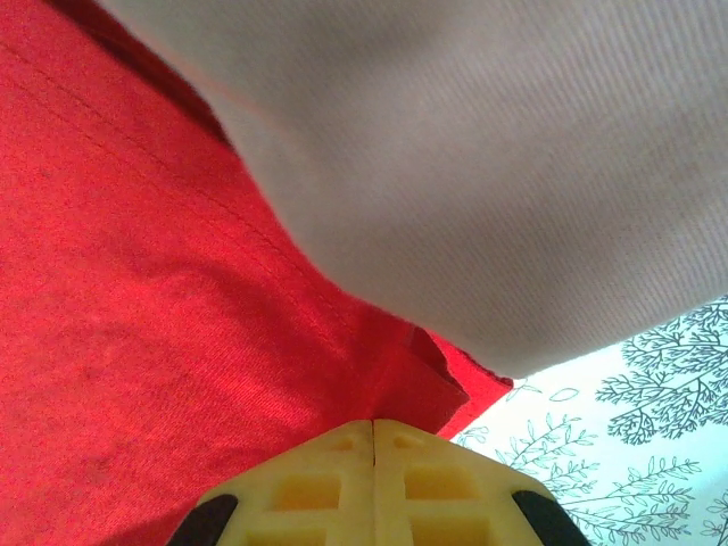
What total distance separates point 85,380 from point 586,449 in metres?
0.166

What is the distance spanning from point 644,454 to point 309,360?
0.402 feet

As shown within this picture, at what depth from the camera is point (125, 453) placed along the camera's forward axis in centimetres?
14.1

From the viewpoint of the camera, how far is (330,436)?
83 mm

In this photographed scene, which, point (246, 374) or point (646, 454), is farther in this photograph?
point (646, 454)

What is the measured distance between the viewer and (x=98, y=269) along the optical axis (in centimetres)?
12.2

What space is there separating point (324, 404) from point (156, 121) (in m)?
0.088

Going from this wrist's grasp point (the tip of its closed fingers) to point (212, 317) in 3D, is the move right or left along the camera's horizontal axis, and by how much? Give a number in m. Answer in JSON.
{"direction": "left", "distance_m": 0.044}

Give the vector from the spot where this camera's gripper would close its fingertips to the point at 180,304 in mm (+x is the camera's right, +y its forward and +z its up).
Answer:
(-53, 29, 27)

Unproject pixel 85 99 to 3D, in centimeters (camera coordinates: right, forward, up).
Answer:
(-6.7, 10.4, 4.1)

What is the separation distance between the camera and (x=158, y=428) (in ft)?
0.449

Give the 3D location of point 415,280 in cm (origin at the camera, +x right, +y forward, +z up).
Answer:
(0.6, 5.9, -0.1)

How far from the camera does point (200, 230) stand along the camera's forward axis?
0.118 m

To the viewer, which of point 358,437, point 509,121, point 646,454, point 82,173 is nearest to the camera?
point 509,121

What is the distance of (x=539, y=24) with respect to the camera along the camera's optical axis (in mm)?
45

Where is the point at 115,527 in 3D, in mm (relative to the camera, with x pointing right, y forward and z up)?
(-87, 151, -88)

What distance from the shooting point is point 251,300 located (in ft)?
0.403

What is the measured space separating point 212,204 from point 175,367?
0.165 ft

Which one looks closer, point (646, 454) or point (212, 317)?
point (212, 317)

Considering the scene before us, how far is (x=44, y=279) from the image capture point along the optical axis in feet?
0.404

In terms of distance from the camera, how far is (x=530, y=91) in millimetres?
48

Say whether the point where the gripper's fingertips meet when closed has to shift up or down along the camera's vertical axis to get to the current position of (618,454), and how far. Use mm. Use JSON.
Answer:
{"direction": "down", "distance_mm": 28}

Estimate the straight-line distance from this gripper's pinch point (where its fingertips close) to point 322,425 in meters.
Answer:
0.042

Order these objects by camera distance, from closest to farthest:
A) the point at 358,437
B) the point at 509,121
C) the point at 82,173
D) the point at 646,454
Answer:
the point at 509,121 → the point at 358,437 → the point at 82,173 → the point at 646,454

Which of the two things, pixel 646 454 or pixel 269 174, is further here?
pixel 646 454

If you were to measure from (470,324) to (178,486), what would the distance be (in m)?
0.126
